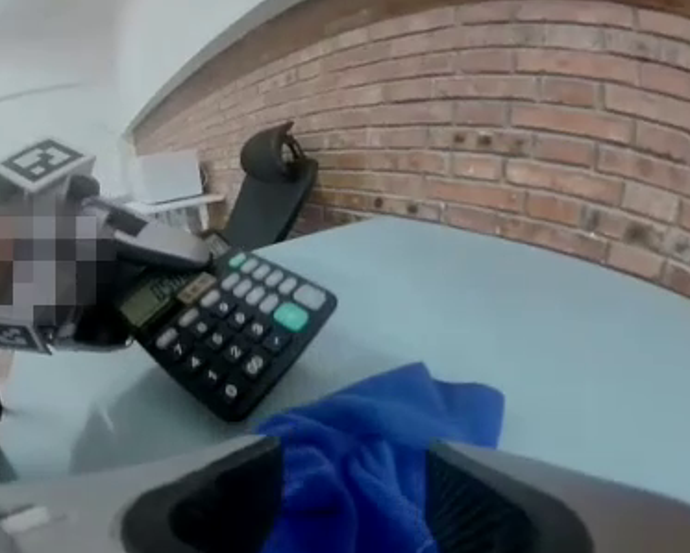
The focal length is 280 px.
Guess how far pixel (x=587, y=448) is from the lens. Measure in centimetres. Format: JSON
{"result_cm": 14.2}
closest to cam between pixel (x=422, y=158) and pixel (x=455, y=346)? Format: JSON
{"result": "pixel (x=455, y=346)"}
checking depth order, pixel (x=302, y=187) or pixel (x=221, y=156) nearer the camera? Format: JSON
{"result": "pixel (x=302, y=187)"}
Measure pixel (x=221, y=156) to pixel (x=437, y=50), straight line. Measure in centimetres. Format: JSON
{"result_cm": 114.1}
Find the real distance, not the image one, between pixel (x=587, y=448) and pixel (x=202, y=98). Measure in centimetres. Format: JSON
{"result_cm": 183.8}
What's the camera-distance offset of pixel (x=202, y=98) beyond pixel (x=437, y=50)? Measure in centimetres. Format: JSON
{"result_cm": 75.6}
